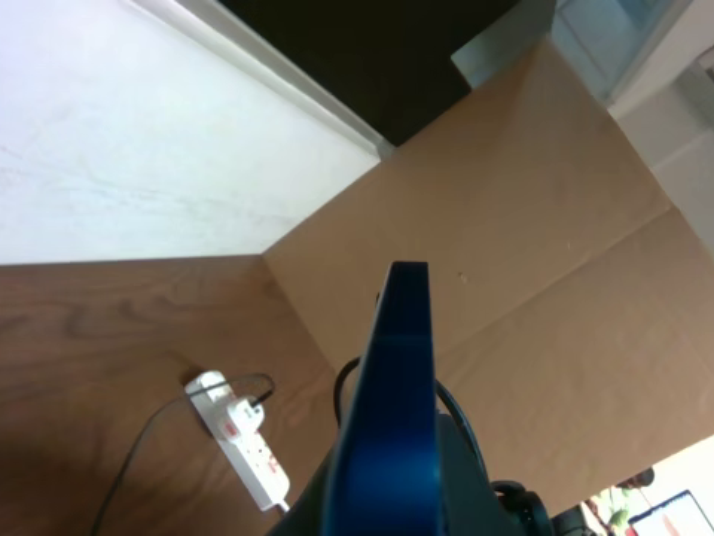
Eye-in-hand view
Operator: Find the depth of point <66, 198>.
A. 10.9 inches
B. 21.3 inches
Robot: B
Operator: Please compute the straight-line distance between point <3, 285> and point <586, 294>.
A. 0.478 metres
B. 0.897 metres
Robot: B
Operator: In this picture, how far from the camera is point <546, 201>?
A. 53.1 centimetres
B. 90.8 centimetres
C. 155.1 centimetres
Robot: B
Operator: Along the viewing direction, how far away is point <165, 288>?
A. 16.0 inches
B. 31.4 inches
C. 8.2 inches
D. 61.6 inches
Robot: B
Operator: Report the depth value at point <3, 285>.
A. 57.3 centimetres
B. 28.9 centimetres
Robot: A
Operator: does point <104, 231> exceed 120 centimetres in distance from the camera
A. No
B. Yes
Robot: A
